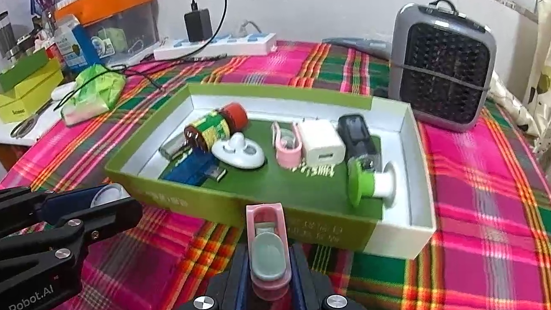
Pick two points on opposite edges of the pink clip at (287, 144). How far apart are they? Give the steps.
True span ≈ 2.3 cm
Endpoints: (273, 146), (302, 144)
Apparent span = sqrt((302 - 273)^2 + (146 - 144)^2) = 29 px
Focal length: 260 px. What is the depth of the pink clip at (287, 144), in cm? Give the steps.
Distance = focal length * true span / apparent span = 260 * 2.3 / 29 = 20.6 cm
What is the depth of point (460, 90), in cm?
20.0
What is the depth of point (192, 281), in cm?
15.3
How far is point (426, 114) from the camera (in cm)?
23.7
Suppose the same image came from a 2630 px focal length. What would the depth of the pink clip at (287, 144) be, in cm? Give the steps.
Distance = focal length * true span / apparent span = 2630 * 2.3 / 29 = 208.6 cm
